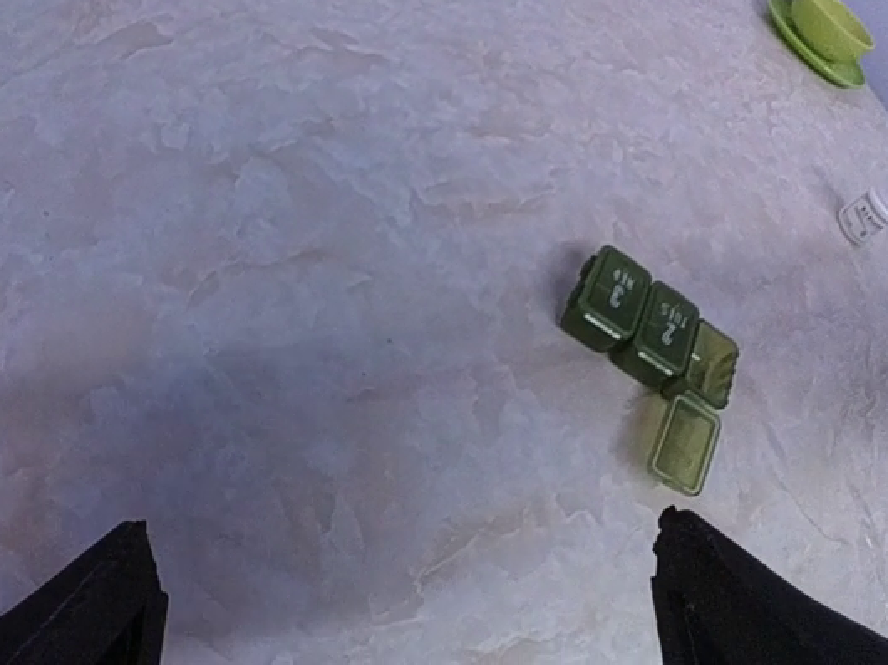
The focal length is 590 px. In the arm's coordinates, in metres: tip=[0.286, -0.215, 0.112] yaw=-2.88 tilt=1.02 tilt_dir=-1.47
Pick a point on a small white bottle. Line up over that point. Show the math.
Small white bottle: pixel (883, 203)
Going straight down, the gripper lands at: (329, 571)
Error right in the picture: about 0.378 m
Error up in the picture: about 0.196 m
Picture right, in the arm's axes = (cos(yaw), sin(yaw)) = (cos(-2.88), sin(-2.88)) = (-0.966, -0.259)
Picture up, in the arm's axes = (-sin(yaw), cos(yaw)) = (0.259, -0.966)
Move = error right * picture right + error up * picture up = 0.378 * (-0.966, -0.259) + 0.196 * (0.259, -0.966) = (-0.314, -0.287) m
Target = tip + move = (0.286, -0.215) + (-0.314, -0.287) = (-0.028, -0.502) m
Length of the move = sqrt((-0.314)^2 + (-0.287)^2) = 0.425 m
Lined up before moving (within 0.02 m)? 0.425 >= 0.02, so no
